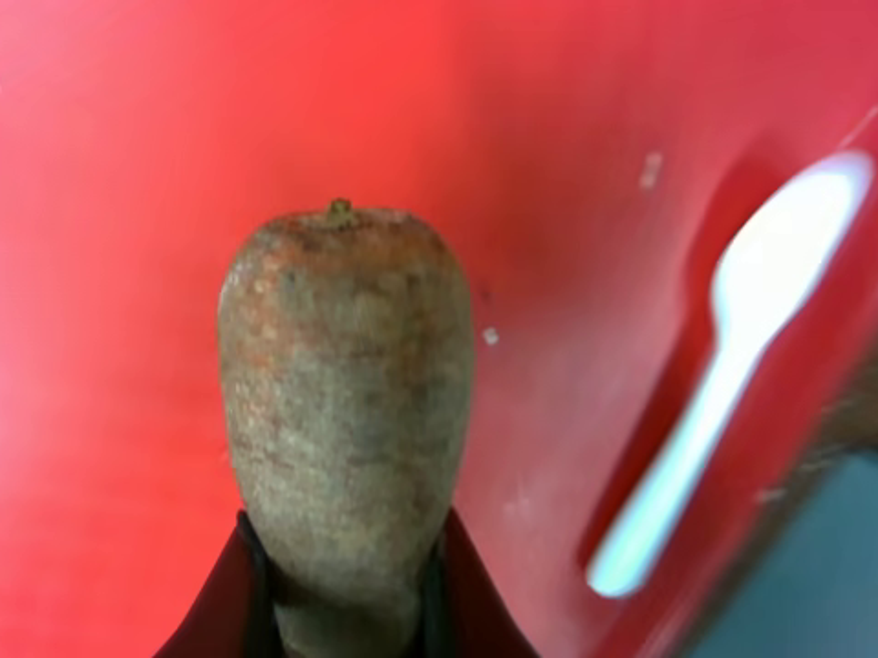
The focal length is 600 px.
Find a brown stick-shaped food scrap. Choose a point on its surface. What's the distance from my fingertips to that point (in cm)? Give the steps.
Where the fingertips would meet: at (348, 541), depth ≈ 9.5 cm
Brown stick-shaped food scrap: at (344, 395), depth ≈ 6.5 cm
Forward = object depth - fingertip depth = 6.5 - 9.5 = -3.0 cm
Right of the fingertips ≈ 0.0 cm
Down from the fingertips ≈ -2.7 cm
Straight-line distance = √(forward² + right² + down²) = √((-3.0)² + 0.0² + (-2.7)²) = 4.0 cm
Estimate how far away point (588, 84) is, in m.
0.160
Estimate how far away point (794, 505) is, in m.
0.231
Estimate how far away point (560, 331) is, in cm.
18.6
